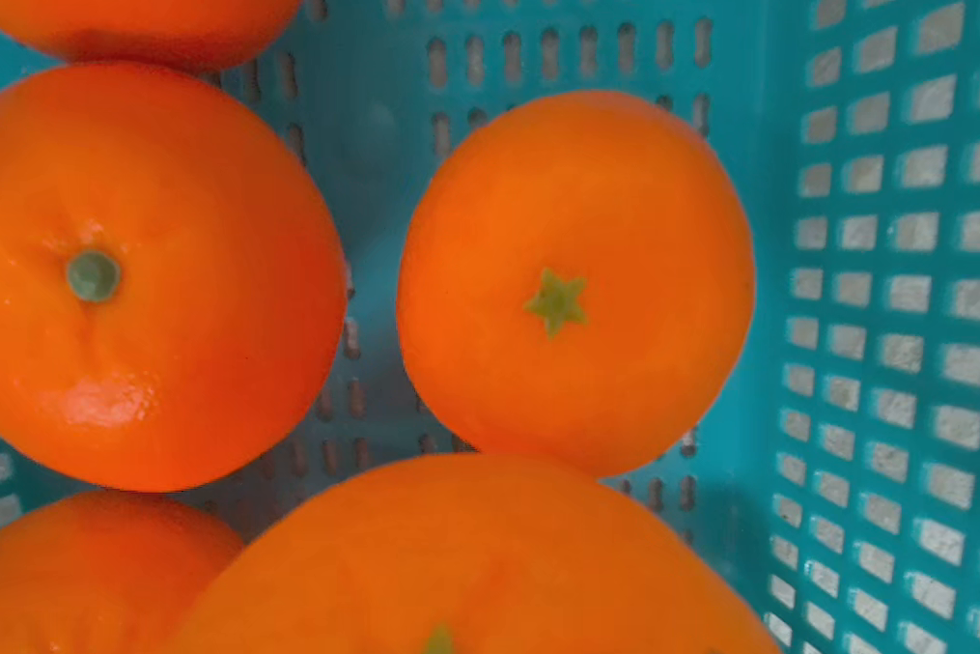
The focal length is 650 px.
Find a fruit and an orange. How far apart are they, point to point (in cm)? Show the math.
Fruit: pixel (577, 268), depth ≈ 11.2 cm
Orange: pixel (126, 255), depth ≈ 10.7 cm
Gap across the image ≈ 7.5 cm
Depth gap = 11.2 - 10.7 = 0.5 cm
Distance = √(gap across the image² + depth gap²) = √(7.5² + 0.5²) = 7.5 cm
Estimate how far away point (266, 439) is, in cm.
13.0
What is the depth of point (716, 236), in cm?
11.7
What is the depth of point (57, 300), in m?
0.108
